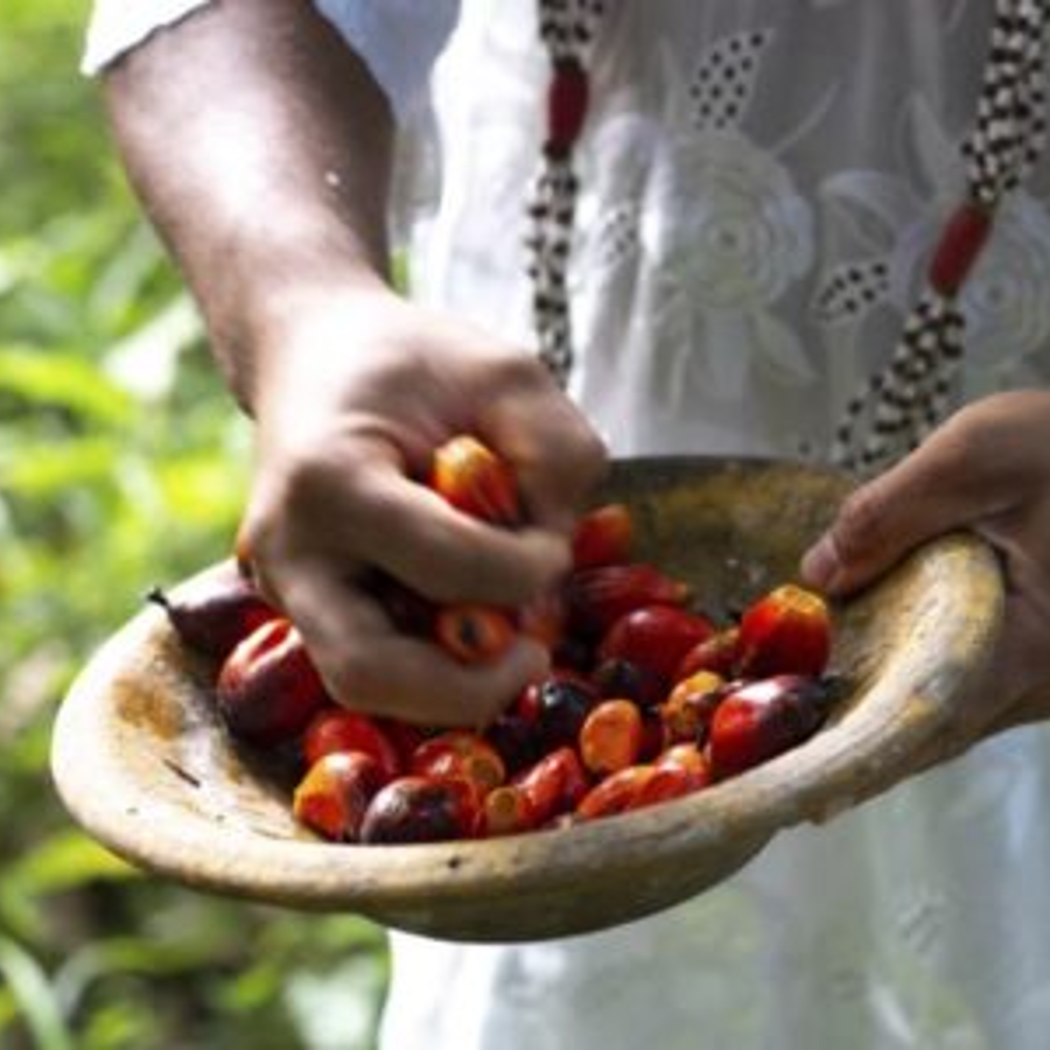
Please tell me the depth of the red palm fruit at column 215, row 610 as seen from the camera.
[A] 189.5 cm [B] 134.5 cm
B
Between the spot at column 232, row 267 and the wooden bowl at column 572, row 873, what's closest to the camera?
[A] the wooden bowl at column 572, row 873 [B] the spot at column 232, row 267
A
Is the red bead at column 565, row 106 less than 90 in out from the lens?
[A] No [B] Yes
B
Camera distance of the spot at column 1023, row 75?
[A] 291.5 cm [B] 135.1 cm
B
